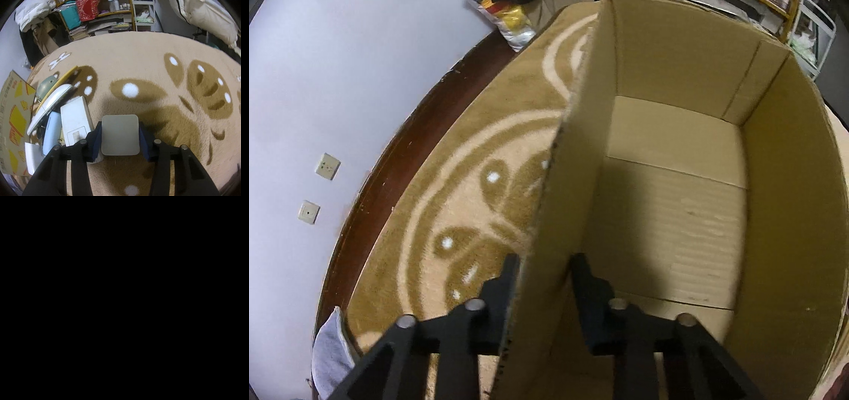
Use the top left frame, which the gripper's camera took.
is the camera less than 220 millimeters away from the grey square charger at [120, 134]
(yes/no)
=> yes
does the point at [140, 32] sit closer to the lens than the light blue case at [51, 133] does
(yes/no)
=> no
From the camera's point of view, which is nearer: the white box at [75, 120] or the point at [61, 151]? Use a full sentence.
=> Comparing how far the white box at [75, 120] and the point at [61, 151] are from the camera, the nearer is the point at [61, 151].
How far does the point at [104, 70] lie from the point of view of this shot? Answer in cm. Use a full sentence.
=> From where the picture was taken, the point at [104, 70] is about 17.9 centimeters away.
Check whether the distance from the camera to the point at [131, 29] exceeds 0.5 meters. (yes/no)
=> yes
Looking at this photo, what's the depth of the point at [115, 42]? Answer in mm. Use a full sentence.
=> In camera coordinates, the point at [115, 42] has a depth of 234 millimeters.
